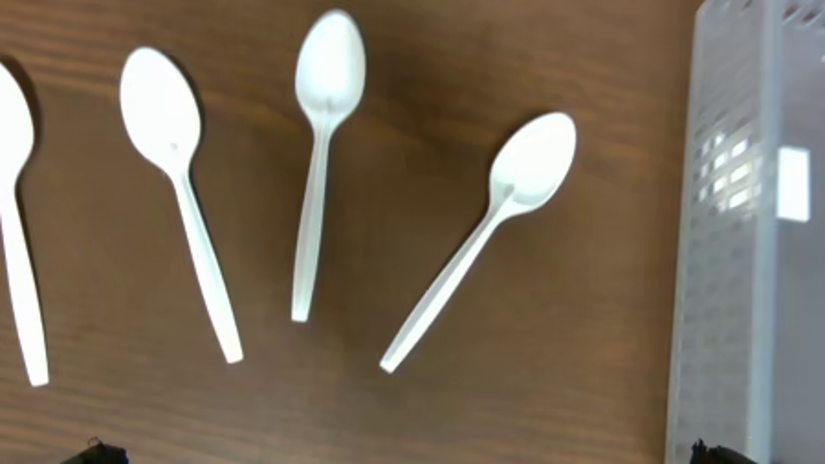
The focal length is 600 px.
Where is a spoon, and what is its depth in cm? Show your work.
Pixel: (536, 156)
Edge pixels: (399, 363), (565, 115)
Size in the image = √((565 - 399)² + (363 - 115)²) = 298 px
Real size ≈ 16.5 cm
Distance from the camera = focal length · real size / size in the image = 600 · 16.5 / 298 = 33.2 cm
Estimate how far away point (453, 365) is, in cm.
31.3
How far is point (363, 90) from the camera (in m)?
0.34
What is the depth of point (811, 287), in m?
0.34
